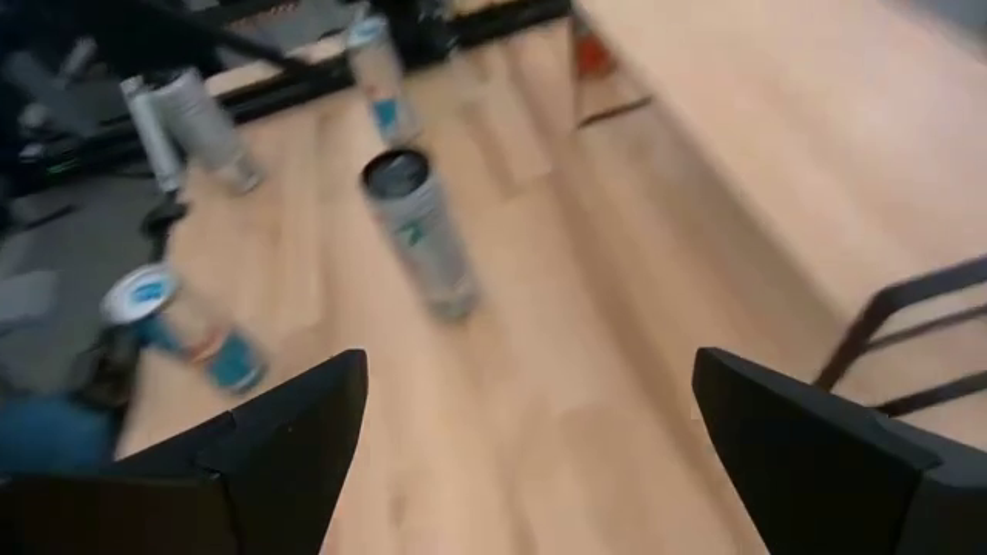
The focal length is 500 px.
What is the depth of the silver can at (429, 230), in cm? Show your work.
Physical size ≈ 4.7 cm
Endpoints: (395, 249), (451, 219)
Size in the image = √((451 - 395)² + (249 - 219)²) = 64 px
Distance = focal length × physical size / size in the image = 500 × 4.7 / 64 = 36.7 cm
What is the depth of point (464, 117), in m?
0.642
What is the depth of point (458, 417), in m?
0.406
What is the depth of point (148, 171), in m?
0.727
